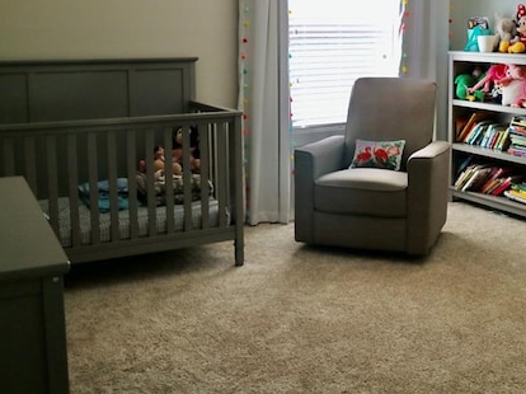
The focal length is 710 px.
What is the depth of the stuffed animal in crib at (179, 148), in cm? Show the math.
Edge pixels: (192, 126), (192, 173)
Real size ≈ 26.7 cm
Size in the image = 173 - 126 = 47 px
Distance = focal length · real size / size in the image = 710 · 26.7 / 47 = 403.3 cm
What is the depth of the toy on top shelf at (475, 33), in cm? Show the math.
Edge pixels: (476, 16), (476, 51)
Real size ≈ 24.0 cm
Size in the image = 51 - 16 = 35 px
Distance = focal length · real size / size in the image = 710 · 24.0 / 35 = 486.9 cm
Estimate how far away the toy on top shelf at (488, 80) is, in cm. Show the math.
Edge pixels: (499, 64), (472, 94)
Real size ≈ 27.1 cm
Size in the image = √((499 - 472)² + (94 - 64)²) = 40 px
Distance = focal length · real size / size in the image = 710 · 27.1 / 40 = 481.0 cm
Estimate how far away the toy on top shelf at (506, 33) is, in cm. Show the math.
Edge pixels: (504, 15), (504, 52)
Real size ≈ 24.3 cm
Size in the image = 52 - 15 = 37 px
Distance = focal length · real size / size in the image = 710 · 24.3 / 37 = 466.3 cm
